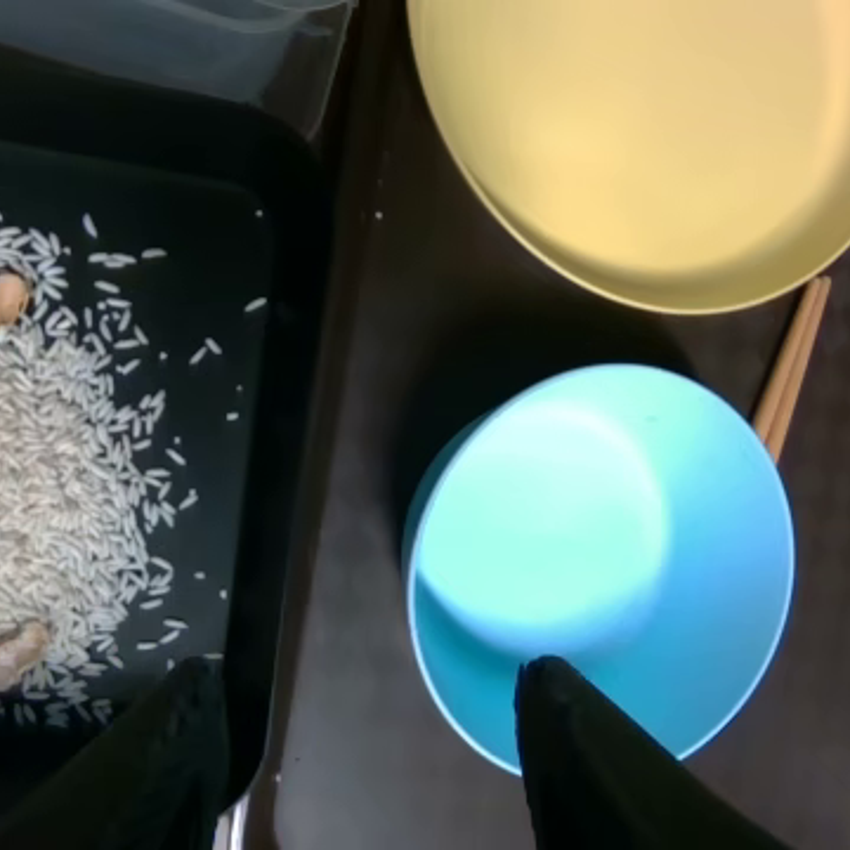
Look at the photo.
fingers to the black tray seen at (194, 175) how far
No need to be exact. The fingertips are 173 mm from the black tray.
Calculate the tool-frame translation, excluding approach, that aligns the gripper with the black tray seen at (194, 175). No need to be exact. Go 49 mm left and 40 mm up.
